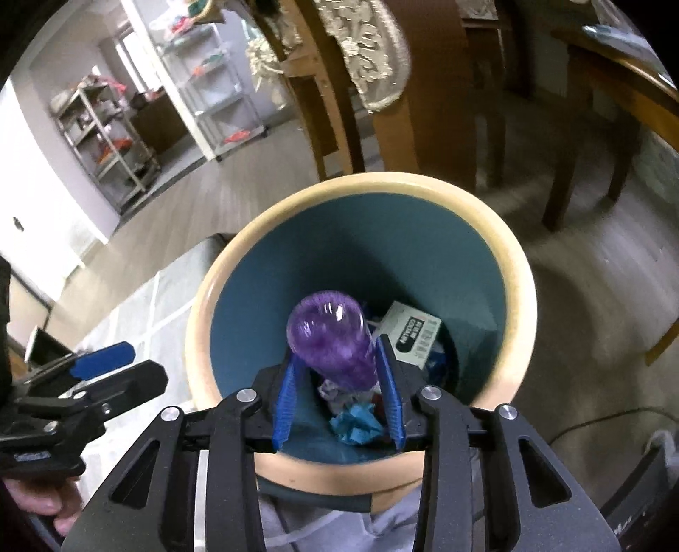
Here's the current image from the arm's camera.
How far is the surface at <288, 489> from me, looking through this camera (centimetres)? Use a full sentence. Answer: Relative to the camera, the surface at <288, 489> sits at a depth of 10.3 cm.
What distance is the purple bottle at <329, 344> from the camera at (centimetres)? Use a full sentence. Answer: The range from the camera to the purple bottle at <329, 344> is 9.6 cm.
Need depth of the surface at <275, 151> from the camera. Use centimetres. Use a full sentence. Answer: Along the camera's viewing axis, the surface at <275, 151> is 107.8 cm out.
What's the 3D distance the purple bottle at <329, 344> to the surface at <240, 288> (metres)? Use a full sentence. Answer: The 3D distance between the purple bottle at <329, 344> and the surface at <240, 288> comes to 0.171 m.
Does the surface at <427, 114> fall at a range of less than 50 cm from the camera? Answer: yes
